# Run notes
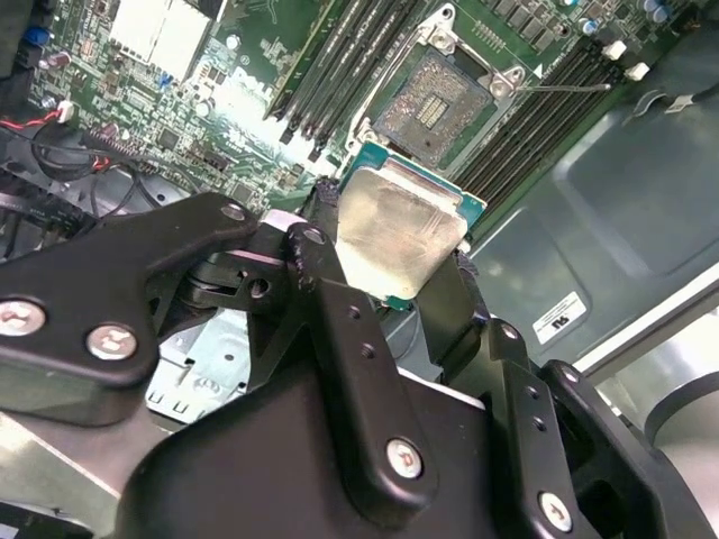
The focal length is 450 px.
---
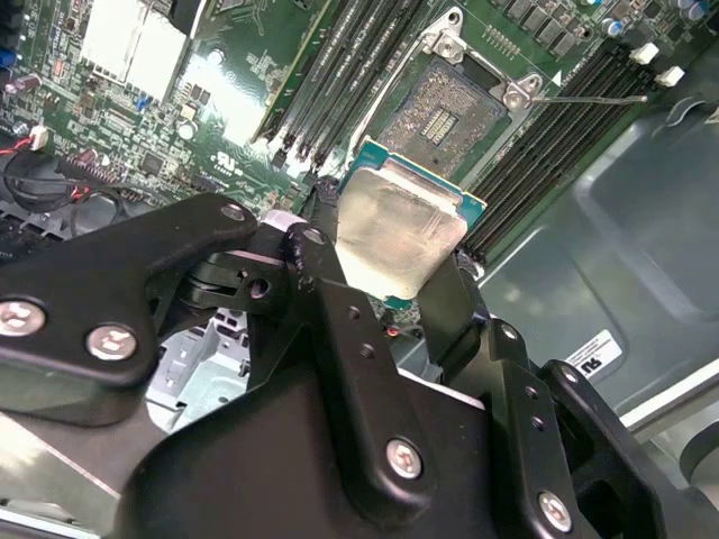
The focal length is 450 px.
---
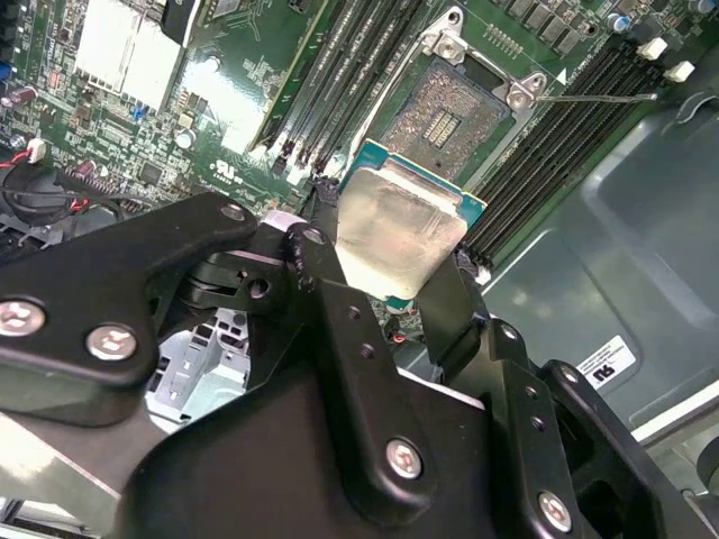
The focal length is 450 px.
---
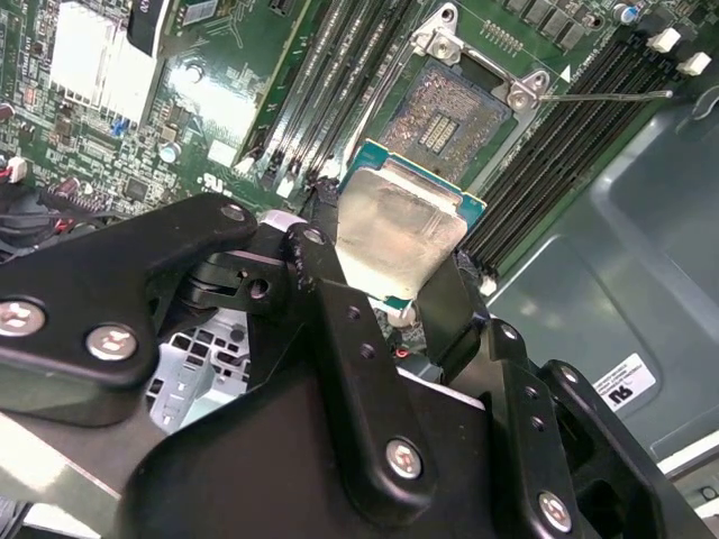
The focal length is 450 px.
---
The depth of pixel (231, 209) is 10.5 cm.
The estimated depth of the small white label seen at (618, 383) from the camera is 18.4 cm.
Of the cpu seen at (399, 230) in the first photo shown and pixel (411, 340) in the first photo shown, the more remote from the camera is pixel (411, 340) in the first photo shown.
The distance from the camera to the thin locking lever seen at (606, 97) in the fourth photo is 21.8 cm.
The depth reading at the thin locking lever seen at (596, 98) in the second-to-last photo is 23.3 cm.
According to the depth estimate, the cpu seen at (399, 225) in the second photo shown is 14.4 cm from the camera.
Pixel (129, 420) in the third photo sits 6.2 cm from the camera.
